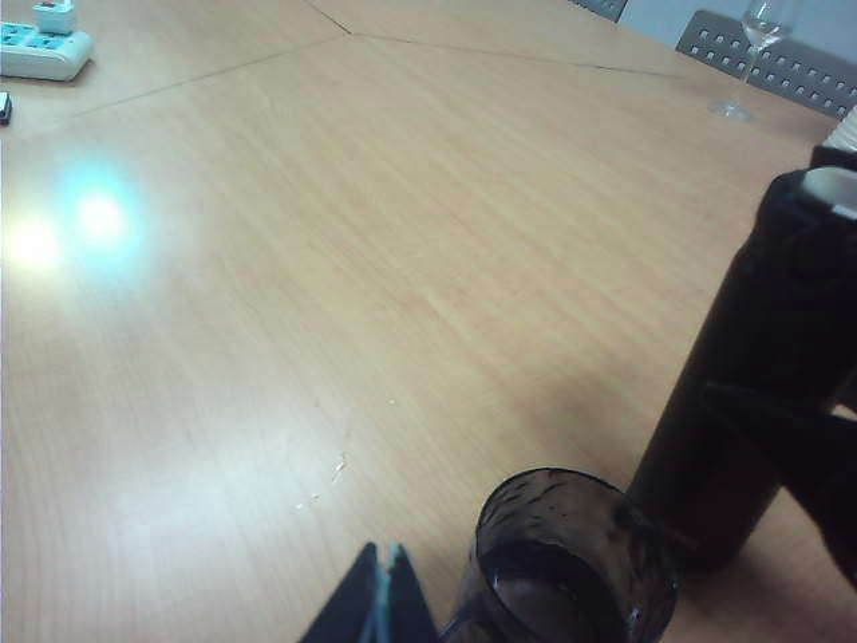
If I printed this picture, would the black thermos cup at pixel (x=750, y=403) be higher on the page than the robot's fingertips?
yes
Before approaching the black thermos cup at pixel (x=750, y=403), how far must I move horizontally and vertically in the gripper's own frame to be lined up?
right: 12.9 cm and down: 6.4 cm
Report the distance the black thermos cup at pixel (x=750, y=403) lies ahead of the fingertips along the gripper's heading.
about 13.0 cm
